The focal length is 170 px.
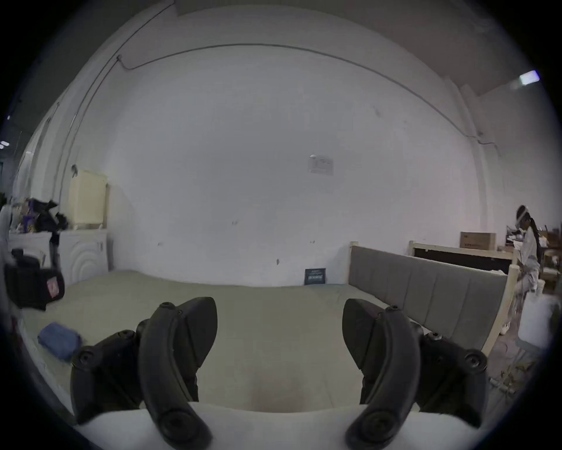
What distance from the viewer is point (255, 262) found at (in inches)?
48.05

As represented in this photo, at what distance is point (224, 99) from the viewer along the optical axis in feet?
3.914

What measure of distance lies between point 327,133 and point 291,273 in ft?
4.115

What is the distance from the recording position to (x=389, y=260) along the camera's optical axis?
799mm

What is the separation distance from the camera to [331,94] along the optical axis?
133.3 cm

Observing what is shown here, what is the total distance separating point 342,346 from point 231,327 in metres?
0.463

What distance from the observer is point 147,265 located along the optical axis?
1089mm

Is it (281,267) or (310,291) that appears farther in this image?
(281,267)

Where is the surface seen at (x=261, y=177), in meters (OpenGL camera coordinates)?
(-0.152, 0.370, -1.244)

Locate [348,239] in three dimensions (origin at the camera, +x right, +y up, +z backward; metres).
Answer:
(0.565, -0.119, -1.326)

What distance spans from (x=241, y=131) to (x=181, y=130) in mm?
559

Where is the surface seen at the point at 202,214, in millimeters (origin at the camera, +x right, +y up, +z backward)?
(-595, 80, -1176)

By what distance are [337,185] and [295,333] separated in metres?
1.149

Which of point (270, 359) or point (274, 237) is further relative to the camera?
point (274, 237)

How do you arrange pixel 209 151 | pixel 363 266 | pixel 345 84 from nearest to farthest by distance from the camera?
pixel 363 266 → pixel 209 151 → pixel 345 84

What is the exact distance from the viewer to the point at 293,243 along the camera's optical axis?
4.167 ft

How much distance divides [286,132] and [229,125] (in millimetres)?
492

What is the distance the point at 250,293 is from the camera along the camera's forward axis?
1038 millimetres

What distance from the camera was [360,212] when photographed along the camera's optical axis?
1.349 meters

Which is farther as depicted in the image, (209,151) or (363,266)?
(209,151)

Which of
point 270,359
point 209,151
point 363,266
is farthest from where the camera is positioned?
point 209,151

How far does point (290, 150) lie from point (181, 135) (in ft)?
3.196

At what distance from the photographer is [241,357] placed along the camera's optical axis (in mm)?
435
